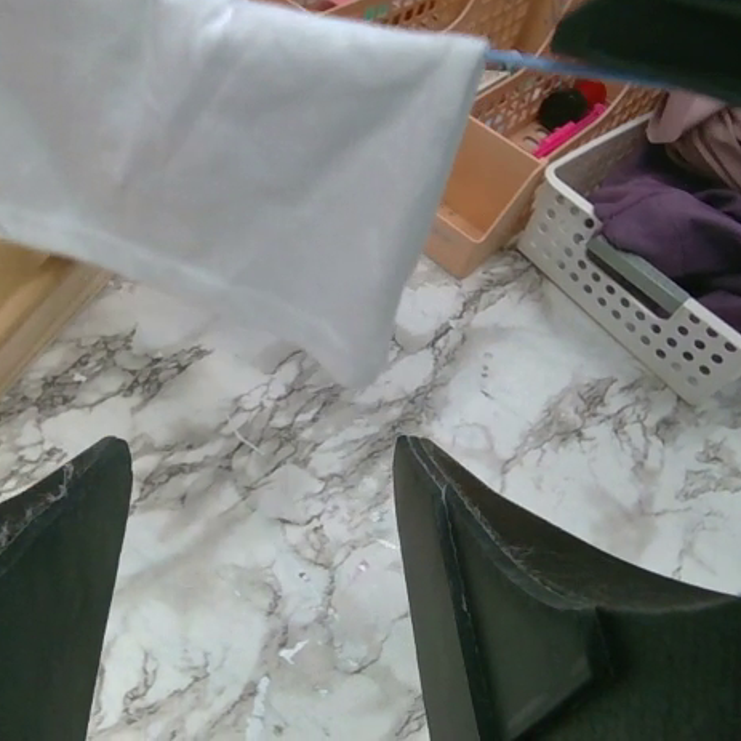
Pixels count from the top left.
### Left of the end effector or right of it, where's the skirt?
left

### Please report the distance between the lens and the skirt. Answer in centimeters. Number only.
32.2

